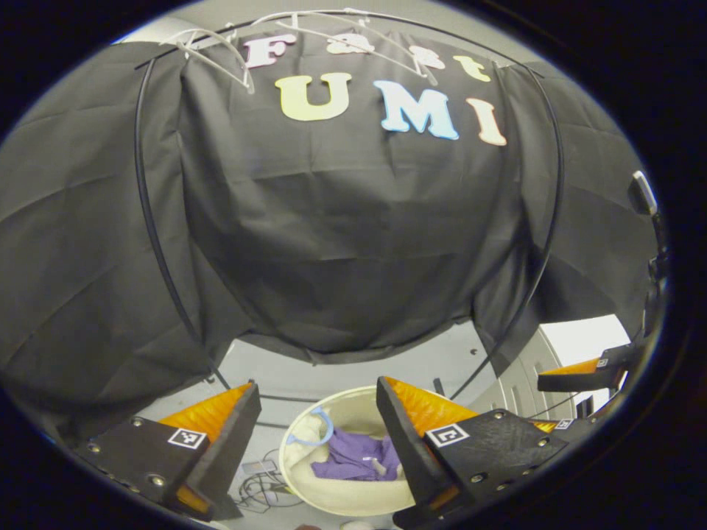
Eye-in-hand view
- From this vantage point, how far off is the surface at (343,380)?
A. 93 centimetres
B. 202 centimetres
C. 43 centimetres
- A
- Next, the distance between the surface at (187,366) and the surface at (417,129).
A. 81 centimetres
B. 293 centimetres
C. 154 centimetres
- C
- Please determine how far apart the surface at (343,380) and the surface at (300,123) are.
A. 120 centimetres
B. 546 centimetres
C. 256 centimetres
D. 56 centimetres
- A
- How much distance separates the camera from the surface at (426,380)?
A. 675 centimetres
B. 90 centimetres
C. 345 centimetres
D. 177 centimetres
- B
- please estimate depth for the surface at (300,123)
A. 49 centimetres
B. 101 centimetres
C. 35 centimetres
D. 70 centimetres
- D
- How far does the surface at (443,255) lie from the point of view of this shot?
A. 158 centimetres
B. 52 centimetres
C. 90 centimetres
- C
